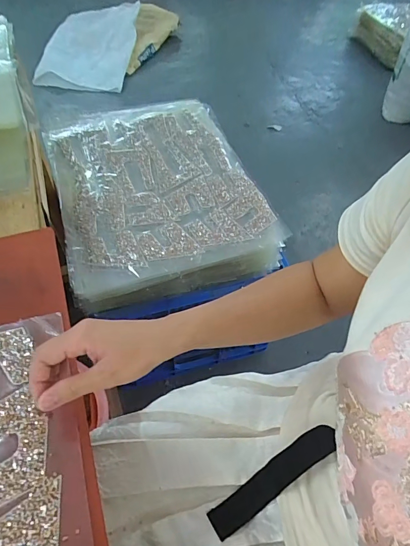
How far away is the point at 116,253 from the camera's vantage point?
706 millimetres

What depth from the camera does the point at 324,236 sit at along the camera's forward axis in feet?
4.734

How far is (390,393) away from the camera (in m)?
0.248

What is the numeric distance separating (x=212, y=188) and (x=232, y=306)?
1.569 ft

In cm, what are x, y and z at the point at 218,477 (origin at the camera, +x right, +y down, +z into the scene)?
(1.6, 24.0, 43.2)

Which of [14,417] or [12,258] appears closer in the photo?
[14,417]

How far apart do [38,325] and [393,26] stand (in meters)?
2.724

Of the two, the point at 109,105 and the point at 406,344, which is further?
the point at 109,105

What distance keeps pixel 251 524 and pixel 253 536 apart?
11 mm

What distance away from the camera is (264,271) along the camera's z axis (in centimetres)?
83.0

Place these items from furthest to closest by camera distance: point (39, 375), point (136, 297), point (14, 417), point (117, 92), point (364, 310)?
point (117, 92), point (136, 297), point (14, 417), point (39, 375), point (364, 310)

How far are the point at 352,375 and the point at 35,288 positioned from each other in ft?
1.249

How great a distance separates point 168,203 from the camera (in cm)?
78.9

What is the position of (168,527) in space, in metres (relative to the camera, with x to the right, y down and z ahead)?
(-0.042, 0.294, 0.425)

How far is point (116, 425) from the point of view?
0.489 meters

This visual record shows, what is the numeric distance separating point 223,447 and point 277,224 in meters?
0.463

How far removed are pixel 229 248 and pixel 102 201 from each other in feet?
0.945

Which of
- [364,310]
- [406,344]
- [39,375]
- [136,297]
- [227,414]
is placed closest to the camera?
[406,344]

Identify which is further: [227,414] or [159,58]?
[159,58]

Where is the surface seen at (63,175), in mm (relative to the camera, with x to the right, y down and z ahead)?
(-316, -217, 821)

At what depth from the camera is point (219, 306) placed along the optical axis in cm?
39.0

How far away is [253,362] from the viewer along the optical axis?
1.832 ft

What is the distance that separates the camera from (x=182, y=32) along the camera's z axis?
2.060 meters
